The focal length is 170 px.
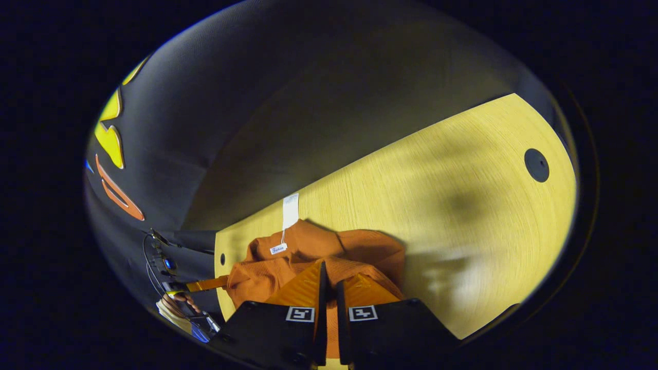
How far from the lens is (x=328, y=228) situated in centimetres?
25.7

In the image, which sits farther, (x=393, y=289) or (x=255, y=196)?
(x=255, y=196)

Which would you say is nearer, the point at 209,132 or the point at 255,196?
the point at 209,132

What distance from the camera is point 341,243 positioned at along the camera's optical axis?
21.5cm

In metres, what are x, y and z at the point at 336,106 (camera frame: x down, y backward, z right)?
(-0.094, -0.147, 0.007)

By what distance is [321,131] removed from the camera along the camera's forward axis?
0.594 feet

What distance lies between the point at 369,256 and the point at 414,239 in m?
0.060

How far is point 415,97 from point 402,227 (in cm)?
18.4

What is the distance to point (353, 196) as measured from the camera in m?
0.257

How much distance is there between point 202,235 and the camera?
1.948 feet

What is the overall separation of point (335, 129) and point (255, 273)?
0.325 meters

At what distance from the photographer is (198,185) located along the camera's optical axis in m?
0.191

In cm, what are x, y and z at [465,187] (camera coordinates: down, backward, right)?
(-0.2, -15.6, 17.0)

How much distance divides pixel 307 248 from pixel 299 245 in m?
0.018

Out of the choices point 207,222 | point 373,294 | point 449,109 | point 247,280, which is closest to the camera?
point 373,294

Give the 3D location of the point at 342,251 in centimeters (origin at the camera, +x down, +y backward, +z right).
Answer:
(9.4, -20.7, 1.7)

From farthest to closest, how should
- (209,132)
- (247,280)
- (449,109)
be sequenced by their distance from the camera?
(247,280) → (449,109) → (209,132)

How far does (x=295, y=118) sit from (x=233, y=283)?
1.428ft

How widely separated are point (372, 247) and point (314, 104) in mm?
192

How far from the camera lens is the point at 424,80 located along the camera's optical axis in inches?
4.80

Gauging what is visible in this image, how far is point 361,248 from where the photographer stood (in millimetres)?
196

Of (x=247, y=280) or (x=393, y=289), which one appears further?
(x=247, y=280)

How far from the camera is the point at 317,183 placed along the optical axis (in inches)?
12.53
